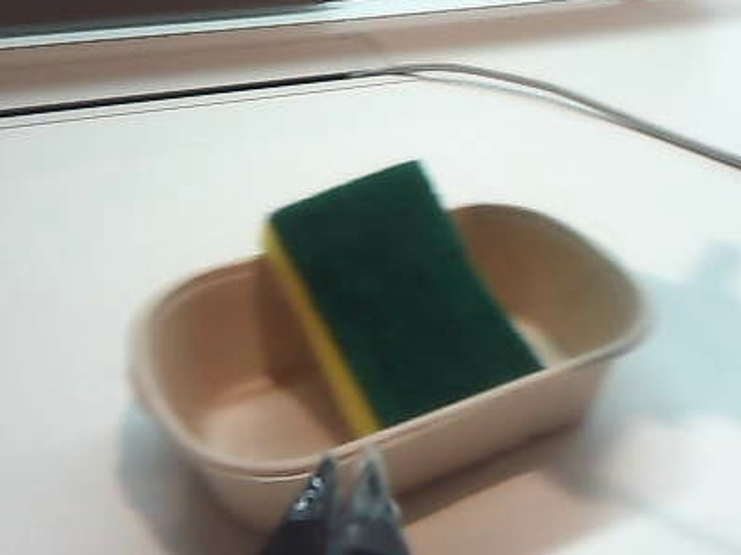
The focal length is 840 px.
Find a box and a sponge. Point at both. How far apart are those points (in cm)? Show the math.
Box: pixel (555, 399), depth ≈ 29.4 cm
Sponge: pixel (395, 291), depth ≈ 30.7 cm
Offset in the image plane ≈ 6.6 cm
Depth offset = 30.7 - 29.4 = 1.3 cm
Straight-line distance = √(offset in the image plane² + depth offset²) = √(6.6² + 1.3²) = 6.7 cm
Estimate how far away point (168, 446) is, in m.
0.309
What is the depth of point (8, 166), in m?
0.490
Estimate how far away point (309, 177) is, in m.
0.492
